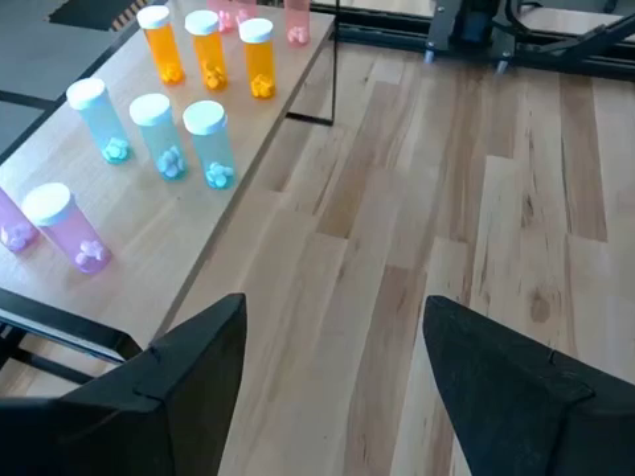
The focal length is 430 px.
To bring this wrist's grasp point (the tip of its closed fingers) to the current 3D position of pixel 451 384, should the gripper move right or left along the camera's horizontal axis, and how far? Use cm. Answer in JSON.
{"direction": "right", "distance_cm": 2.2}

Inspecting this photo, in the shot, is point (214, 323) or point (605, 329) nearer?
point (214, 323)

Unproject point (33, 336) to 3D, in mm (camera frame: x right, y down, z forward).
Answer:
(-278, 97, 407)

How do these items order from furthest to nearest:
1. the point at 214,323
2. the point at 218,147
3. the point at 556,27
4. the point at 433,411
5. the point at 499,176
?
the point at 556,27, the point at 499,176, the point at 433,411, the point at 218,147, the point at 214,323

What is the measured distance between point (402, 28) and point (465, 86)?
16.0cm

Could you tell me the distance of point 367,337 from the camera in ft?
1.321

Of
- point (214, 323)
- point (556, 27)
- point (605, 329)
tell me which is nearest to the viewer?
point (214, 323)

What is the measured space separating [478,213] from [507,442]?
0.441 m

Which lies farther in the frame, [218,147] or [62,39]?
[62,39]

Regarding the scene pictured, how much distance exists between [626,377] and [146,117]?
0.443m

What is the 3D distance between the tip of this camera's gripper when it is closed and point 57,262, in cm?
25.2

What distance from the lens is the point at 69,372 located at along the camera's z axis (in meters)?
0.385

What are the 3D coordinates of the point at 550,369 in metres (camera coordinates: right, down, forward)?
(0.038, 0.021, 0.070)

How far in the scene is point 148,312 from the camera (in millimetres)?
259

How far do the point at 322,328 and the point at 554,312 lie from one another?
0.223 m

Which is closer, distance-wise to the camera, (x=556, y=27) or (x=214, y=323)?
(x=214, y=323)

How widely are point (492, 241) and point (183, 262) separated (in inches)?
13.06

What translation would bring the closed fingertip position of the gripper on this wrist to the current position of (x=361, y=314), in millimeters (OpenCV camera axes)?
(36, 54, 307)

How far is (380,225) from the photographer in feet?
1.569

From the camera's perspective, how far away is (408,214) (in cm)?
48.6

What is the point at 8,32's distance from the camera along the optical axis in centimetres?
229.4

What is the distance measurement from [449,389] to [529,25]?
73.9cm

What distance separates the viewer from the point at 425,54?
2.157 feet

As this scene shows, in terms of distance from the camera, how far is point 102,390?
58 millimetres

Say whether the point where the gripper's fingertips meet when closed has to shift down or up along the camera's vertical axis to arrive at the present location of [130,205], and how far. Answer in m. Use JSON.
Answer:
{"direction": "up", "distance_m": 0.044}

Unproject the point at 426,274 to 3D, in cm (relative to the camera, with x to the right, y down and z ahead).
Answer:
(11.1, 3.7, 44.1)

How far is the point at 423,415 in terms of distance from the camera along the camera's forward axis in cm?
36.2
